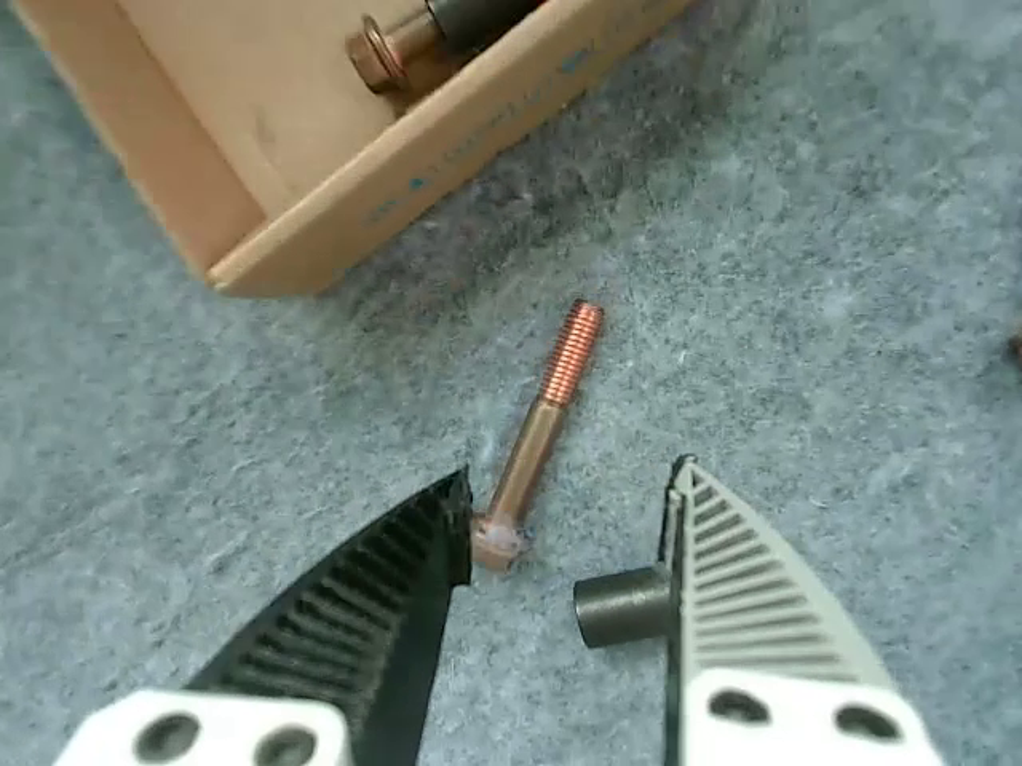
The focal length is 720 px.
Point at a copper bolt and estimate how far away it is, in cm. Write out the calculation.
Location: (535, 439)
Edge pixels: (486, 567), (582, 300)
Span in pixels = √((582 − 486)² + (567 − 300)²) = 284 px
Real span ≈ 7.4 cm
Distance from the camera = focal length × real span / span in pixels = 720 × 7.4 / 284 = 18.8 cm
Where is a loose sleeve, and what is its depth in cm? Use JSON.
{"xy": [618, 608], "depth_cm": 18.3}
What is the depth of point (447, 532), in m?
0.117
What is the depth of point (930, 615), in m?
0.185
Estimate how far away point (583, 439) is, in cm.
19.6
